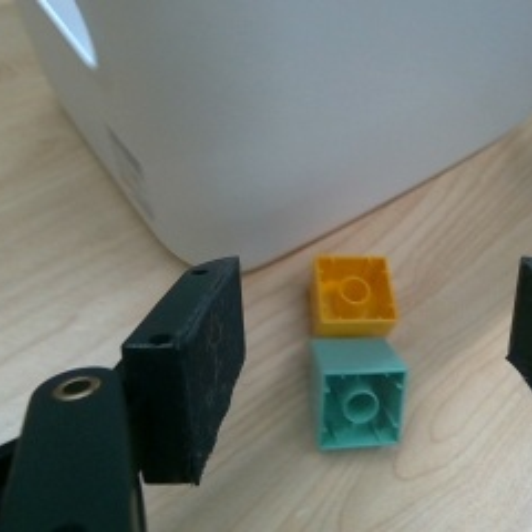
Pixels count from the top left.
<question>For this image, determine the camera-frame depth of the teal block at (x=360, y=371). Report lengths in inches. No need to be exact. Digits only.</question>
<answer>7</answer>
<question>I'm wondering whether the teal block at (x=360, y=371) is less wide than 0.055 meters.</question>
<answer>Yes.</answer>
